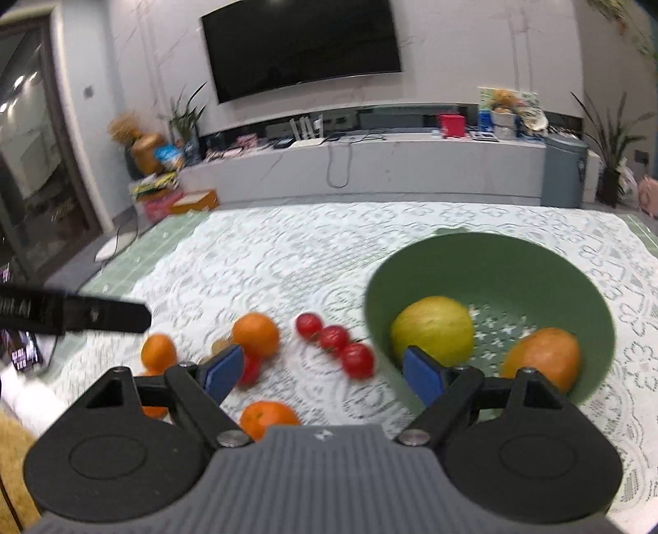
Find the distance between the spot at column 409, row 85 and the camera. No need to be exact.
roughly 1528 mm
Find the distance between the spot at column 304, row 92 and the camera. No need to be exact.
roughly 1712 mm
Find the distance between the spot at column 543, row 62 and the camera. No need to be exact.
roughly 1144 mm
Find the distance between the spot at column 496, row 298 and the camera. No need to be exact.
roughly 281 mm
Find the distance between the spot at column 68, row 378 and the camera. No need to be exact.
roughly 297 mm
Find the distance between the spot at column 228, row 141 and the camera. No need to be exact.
roughly 2124 mm
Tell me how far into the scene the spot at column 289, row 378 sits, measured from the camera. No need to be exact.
roughly 273 mm
